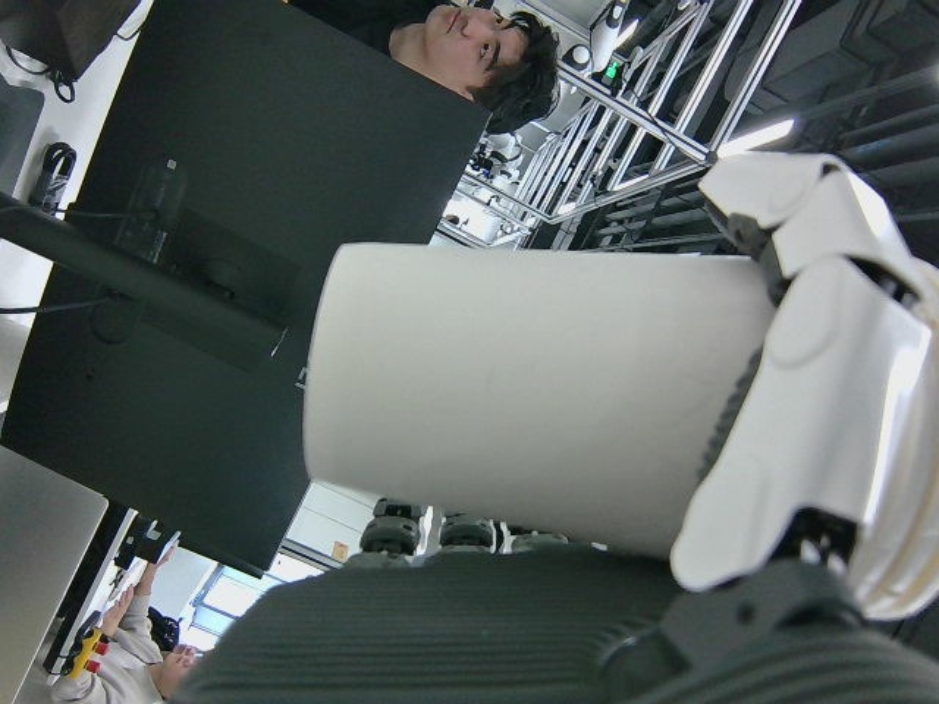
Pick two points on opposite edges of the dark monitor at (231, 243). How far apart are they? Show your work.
Physical span: about 52.4 cm
Edge pixels: (108, 496), (336, 31)
Apparent span = sqrt((336 - 108)^2 + (496 - 31)^2) = 518 px
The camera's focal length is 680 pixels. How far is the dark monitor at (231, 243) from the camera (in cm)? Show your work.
Depth = focal length * physical span / apparent span = 680 * 52.4 / 518 = 68.8 cm
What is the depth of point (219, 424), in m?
0.689
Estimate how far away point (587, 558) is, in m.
0.107
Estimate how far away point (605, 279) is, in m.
0.131
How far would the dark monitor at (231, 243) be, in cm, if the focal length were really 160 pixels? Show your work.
Depth = focal length * physical span / apparent span = 160 * 52.4 / 518 = 16.2 cm
